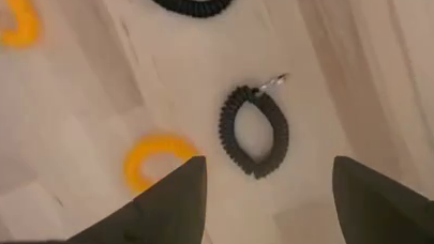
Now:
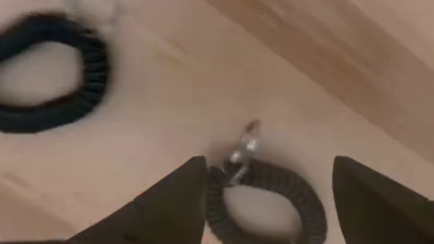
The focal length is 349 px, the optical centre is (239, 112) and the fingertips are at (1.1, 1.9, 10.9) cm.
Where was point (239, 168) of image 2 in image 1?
[258, 91]
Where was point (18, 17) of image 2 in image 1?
out of view
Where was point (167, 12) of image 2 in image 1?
out of view
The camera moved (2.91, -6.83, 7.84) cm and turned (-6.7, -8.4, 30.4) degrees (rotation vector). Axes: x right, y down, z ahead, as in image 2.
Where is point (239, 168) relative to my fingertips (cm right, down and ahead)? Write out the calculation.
In image 1: (258, 91)
Lens distortion: small
With the camera's turn undone = (258, 91) rotated by (6.7, 8.4, -30.4) degrees = (284, 30)
Parallax in y = 30 - 168 = -138 px
Pixels from centre = 30 - 112 = -82 px
Depth = (focal length * move down - pixels from centre * move ahead) / parallax = (349 * (-6.83) - (-82) * 7.84) / (-138) = (-2383.67 - (-642.88)) / (-138) = -1740.79 / (-138) = 12.6 cm
Right of the camera = (x - centre x) * depth / focal length = (239 - 239) * 12.6 / 349 = 0.0 cm
Down from the camera = (y - centre y) * depth / focal length = (168 - 112) * 12.6 / 349 = 2.0 cm
Offset = (right, down, depth) - fingertips = (0.0, 2.0, 12.6) - (1.1, 1.9, 10.9) = (-1.1, 0.1, 1.7) cm
If I closed now, would that point be between the fingertips? no
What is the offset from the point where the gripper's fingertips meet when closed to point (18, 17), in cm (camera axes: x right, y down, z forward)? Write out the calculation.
In image 1: out of view, so can't triangulate
Depth: about 11.4 cm
Right of the camera = (x - centre x) * depth / focal length = (18 - 239) * 11.4 / 349 = -7.2 cm
Down from the camera = (y - centre y) * depth / focal length = (17 - 112) * 11.4 / 349 = -3.1 cm
Offset = (right, down, depth) - fingertips = (-7.2, -3.1, 11.4) - (1.1, 1.9, 10.9) = (-8.3, -5.0, 0.5) cm
If I closed now, would that point be between the fingertips? no
